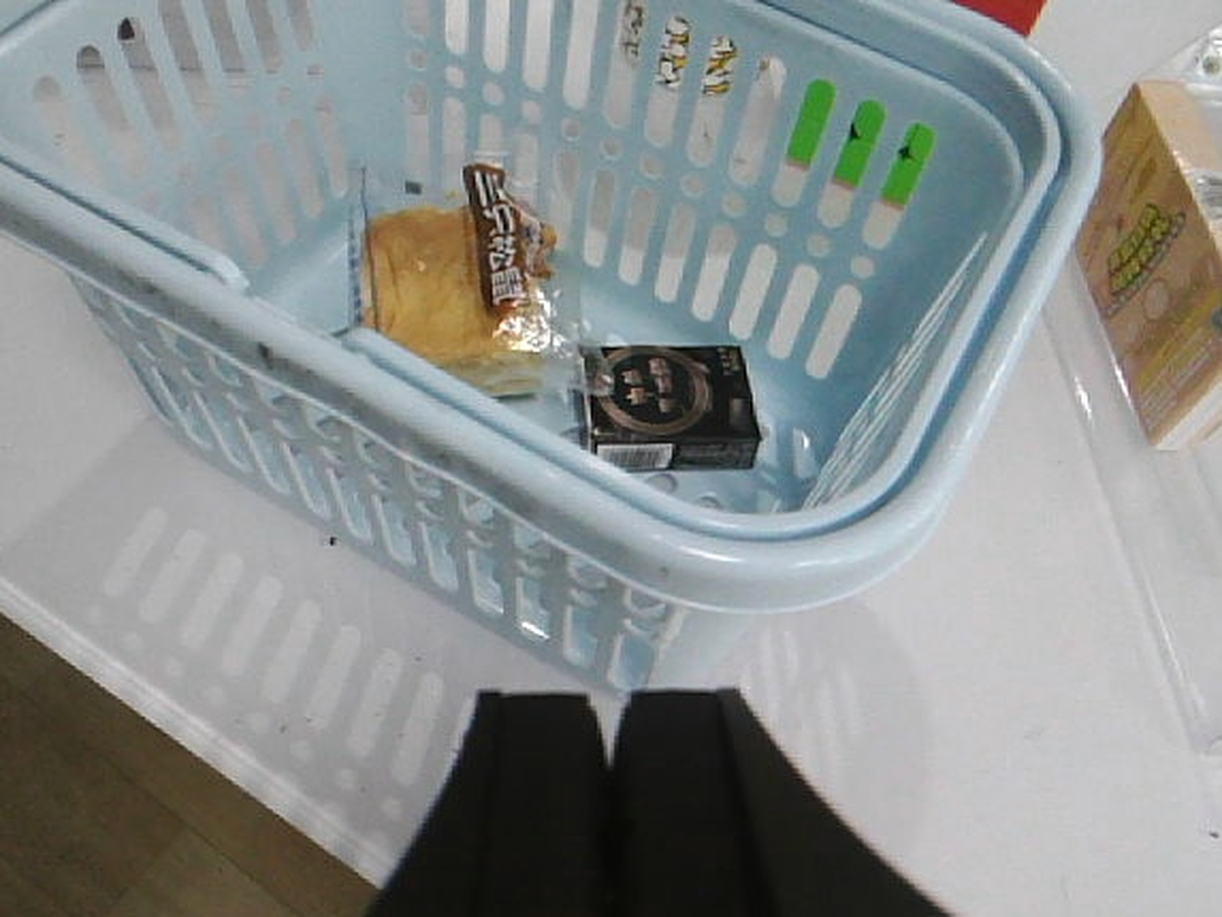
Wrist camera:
[request] Tell me the width of the small dark packet @ x=662, y=406 in the real world. Use a full sentence.
[reply] The breadth of the small dark packet @ x=662, y=406 is about 0.071 meters.
[request] What is the distance between the small tan box @ x=1178, y=267 and the small dark packet @ x=662, y=406, measured point to point? Use a full sentence.
[reply] The distance of the small tan box @ x=1178, y=267 from the small dark packet @ x=662, y=406 is about 0.235 meters.
